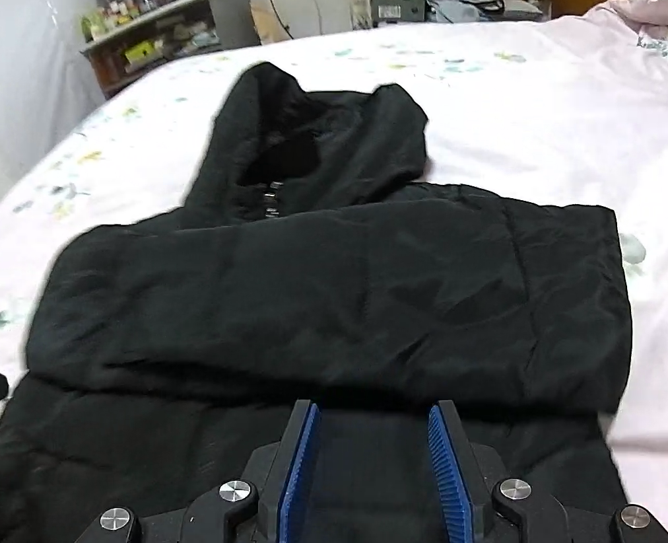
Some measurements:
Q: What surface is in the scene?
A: It is a bed-like surface covered with a pale floral sheet.
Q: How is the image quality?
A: Slightly soft and grainy, brightly lit
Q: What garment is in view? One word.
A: Jacket
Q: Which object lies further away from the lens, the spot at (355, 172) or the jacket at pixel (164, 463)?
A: the spot at (355, 172)
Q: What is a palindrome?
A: A palindrome is a word or phrase that reads the same forwards and backwards.
